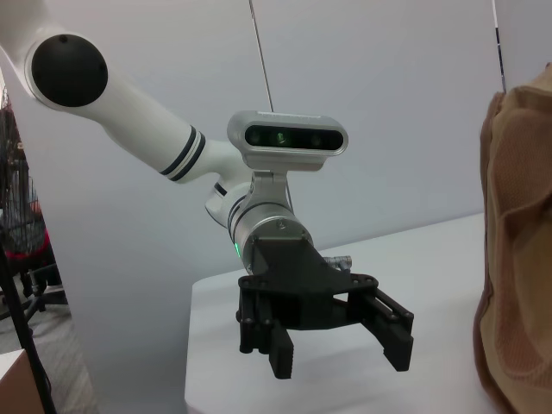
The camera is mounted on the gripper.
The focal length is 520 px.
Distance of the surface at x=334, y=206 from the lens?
approx. 89.5 centimetres
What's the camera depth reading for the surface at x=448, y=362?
approx. 47.2 centimetres
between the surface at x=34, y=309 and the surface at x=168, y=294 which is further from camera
the surface at x=34, y=309
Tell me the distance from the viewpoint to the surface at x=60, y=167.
approx. 83.5 centimetres
